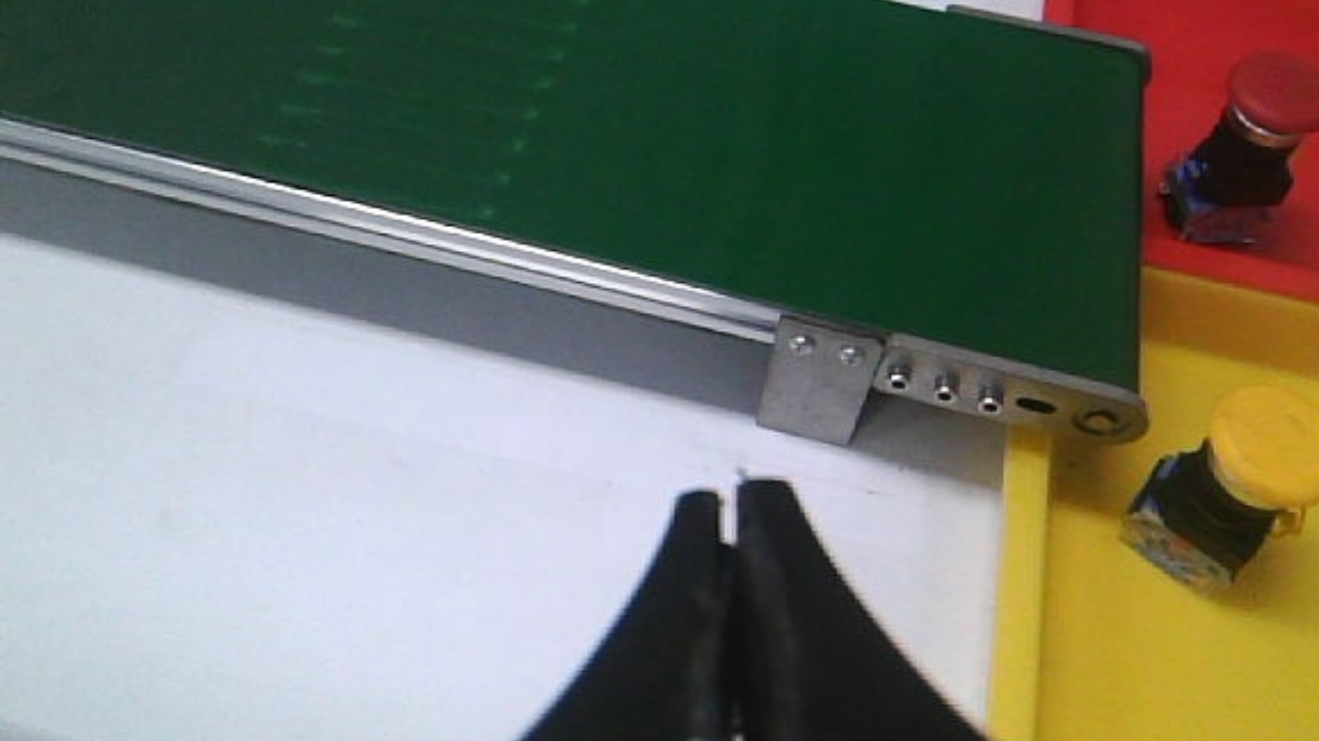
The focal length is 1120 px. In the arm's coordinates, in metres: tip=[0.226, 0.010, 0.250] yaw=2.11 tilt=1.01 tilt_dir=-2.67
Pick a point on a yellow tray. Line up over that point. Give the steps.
Yellow tray: pixel (1288, 705)
Spot straight below the gripper: below the image
Gap right in the image ≈ 0.191 m
Gap up in the image ≈ 0.058 m
Image right, in the arm's axes = (cos(yaw), sin(yaw)) = (cos(2.11), sin(2.11)) = (-0.513, 0.858)
Image up, in the arm's axes = (-sin(yaw), cos(yaw)) = (-0.858, -0.513)
Move = gap right · image right + gap up · image up = 0.191 · (-0.513, 0.858) + 0.058 · (-0.858, -0.513) = (-0.148, 0.134) m
Goal = tip + move = (0.226, 0.010) + (-0.148, 0.134) = (0.078, 0.144) m
Distance to move = √((-0.148)² + 0.134²) = 0.200 m
Lined up to begin with (within 0.02 m)? 0.200 ≥ 0.02, so no
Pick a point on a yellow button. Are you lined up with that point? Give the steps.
Yellow button: pixel (1272, 442)
Spot straight below the gripper: below the image
Gap right in the image ≈ 0.164 m
Gap up in the image ≈ 0.107 m
Image right, in the arm's axes = (cos(yaw), sin(yaw)) = (cos(2.11), sin(2.11)) = (-0.513, 0.858)
Image up, in the arm's axes = (-sin(yaw), cos(yaw)) = (-0.858, -0.513)
Move = gap right · image right + gap up · image up = 0.164 · (-0.513, 0.858) + 0.107 · (-0.858, -0.513) = (-0.176, 0.086) m
Goal = tip + move = (0.226, 0.010) + (-0.176, 0.086) = (0.050, 0.096) m
Distance to move = √((-0.176)² + 0.086²) = 0.196 m
Lined up (within 0.02 m)? 0.196 ≥ 0.02, so no
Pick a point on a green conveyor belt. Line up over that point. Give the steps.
Green conveyor belt: pixel (760, 138)
Spot straight below the gripper: below the image
Gap right in the image ≈ 0.024 m
Gap up in the image ≈ 0.220 m
Image right, in the arm's axes = (cos(yaw), sin(yaw)) = (cos(2.11), sin(2.11)) = (-0.513, 0.858)
Image up, in the arm's axes = (-sin(yaw), cos(yaw)) = (-0.858, -0.513)
Move = gap right · image right + gap up · image up = 0.024 · (-0.513, 0.858) + 0.220 · (-0.858, -0.513) = (-0.201, -0.092) m
Goal = tip + move = (0.226, 0.010) + (-0.201, -0.092) = (0.025, -0.082) m
Distance to move = √((-0.201)² + (-0.092)²) = 0.221 m
Lined up to begin with (within 0.02 m)? 0.221 ≥ 0.02, so no
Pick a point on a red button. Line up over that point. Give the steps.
Red button: pixel (1283, 92)
Spot straight below the gripper: below the image
Gap right in the image ≈ 0.209 m
Gap up in the image ≈ 0.243 m
Image right, in the arm's axes = (cos(yaw), sin(yaw)) = (cos(2.11), sin(2.11)) = (-0.513, 0.858)
Image up, in the arm's axes = (-sin(yaw), cos(yaw)) = (-0.858, -0.513)
Move = gap right · image right + gap up · image up = 0.209 · (-0.513, 0.858) + 0.243 · (-0.858, -0.513) = (-0.316, 0.055) m
Goal = tip + move = (0.226, 0.010) + (-0.316, 0.055) = (-0.090, 0.065) m
Distance to move = √((-0.316)² + 0.055²) = 0.321 m
Lined up to begin with (within 0.02 m)? 0.321 ≥ 0.02, so no
